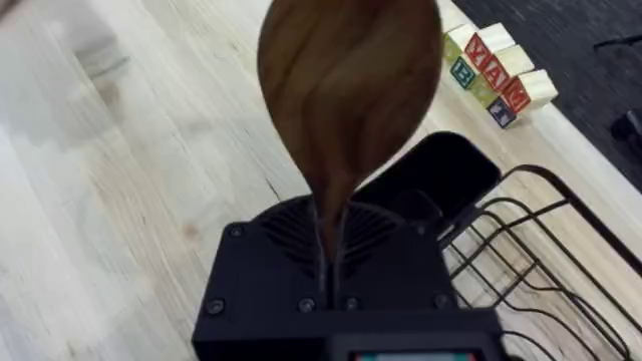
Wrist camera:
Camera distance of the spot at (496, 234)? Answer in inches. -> 14 inches.
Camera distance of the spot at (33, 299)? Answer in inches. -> 12 inches.
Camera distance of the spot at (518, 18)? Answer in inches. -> 65 inches.
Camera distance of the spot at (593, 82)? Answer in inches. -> 61 inches.
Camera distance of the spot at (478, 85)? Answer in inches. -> 16 inches.
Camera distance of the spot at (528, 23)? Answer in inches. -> 64 inches.
